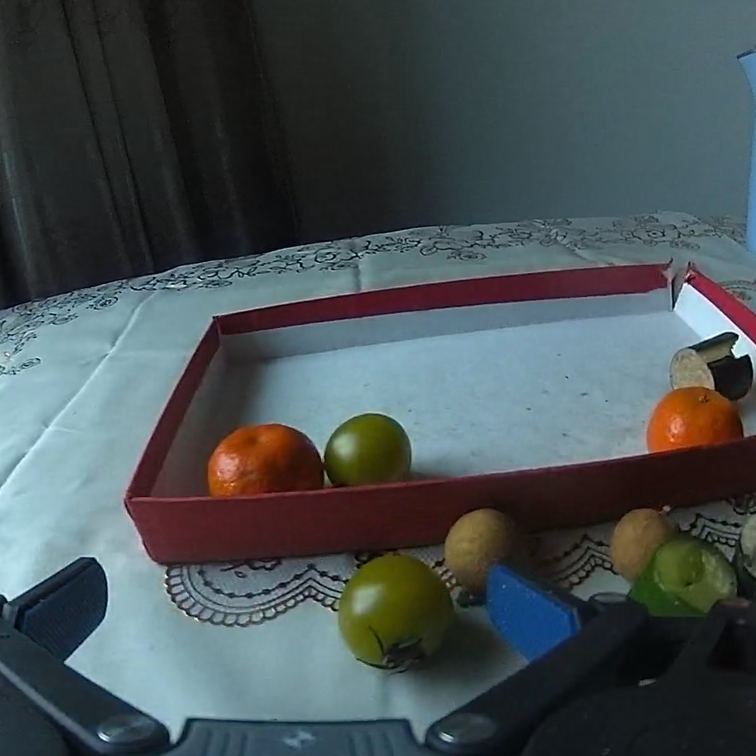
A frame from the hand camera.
How much jaw opening does the green round fruit seen at 398,615 require?
That'd be about 33mm.
Depth to the small tan fruit seen at 643,531, please.
Looks like 162mm.
Order the green round fruit seen at 398,615 and the red box seen at 583,310 by distance to the camera: which is closest?
The green round fruit sits closer.
